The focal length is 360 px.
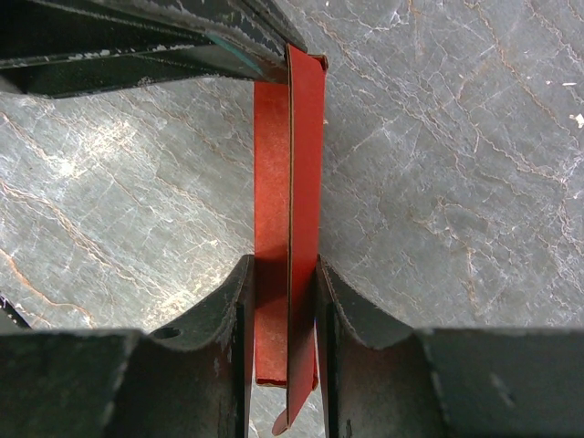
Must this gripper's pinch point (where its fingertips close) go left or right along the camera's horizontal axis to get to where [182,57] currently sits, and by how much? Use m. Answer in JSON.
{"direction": "left", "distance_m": 0.028}

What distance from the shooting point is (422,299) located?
230 millimetres

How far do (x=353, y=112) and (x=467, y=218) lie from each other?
9.7cm

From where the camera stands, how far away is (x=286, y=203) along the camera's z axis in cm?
13.1

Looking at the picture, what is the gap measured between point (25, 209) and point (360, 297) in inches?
8.02

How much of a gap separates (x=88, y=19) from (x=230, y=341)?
7.8 centimetres

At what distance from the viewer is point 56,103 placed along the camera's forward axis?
193 millimetres

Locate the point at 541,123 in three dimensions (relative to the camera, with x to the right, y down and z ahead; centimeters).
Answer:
(15.1, -5.8, 21.3)

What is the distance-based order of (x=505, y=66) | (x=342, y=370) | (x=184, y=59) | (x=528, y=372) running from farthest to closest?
(x=505, y=66)
(x=184, y=59)
(x=342, y=370)
(x=528, y=372)

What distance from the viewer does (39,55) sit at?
0.265ft

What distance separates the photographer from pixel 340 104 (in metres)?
0.20

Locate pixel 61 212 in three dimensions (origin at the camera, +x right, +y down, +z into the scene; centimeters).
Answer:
(-13.2, -0.4, 20.5)

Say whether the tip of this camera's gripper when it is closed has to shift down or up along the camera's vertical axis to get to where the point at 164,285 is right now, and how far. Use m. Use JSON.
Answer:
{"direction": "down", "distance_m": 0.022}

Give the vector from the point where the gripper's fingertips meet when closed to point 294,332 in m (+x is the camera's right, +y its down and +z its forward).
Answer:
(0.004, 0.023, -0.019)

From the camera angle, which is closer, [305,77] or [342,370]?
[342,370]

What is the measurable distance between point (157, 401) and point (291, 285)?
0.282 ft

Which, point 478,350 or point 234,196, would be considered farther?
point 234,196

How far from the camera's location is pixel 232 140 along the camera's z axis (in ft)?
0.67

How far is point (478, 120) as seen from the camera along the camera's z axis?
0.21 meters

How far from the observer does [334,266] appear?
0.727 ft

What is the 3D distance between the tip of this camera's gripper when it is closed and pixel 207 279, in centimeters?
8.6

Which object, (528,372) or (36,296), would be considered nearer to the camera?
(528,372)

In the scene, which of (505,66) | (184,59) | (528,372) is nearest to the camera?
(528,372)

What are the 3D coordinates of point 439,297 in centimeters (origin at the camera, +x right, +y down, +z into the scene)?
(9.7, 5.0, 23.0)

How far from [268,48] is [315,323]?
97 millimetres

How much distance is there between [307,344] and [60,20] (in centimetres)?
12.6

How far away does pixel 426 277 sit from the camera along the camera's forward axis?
227 mm
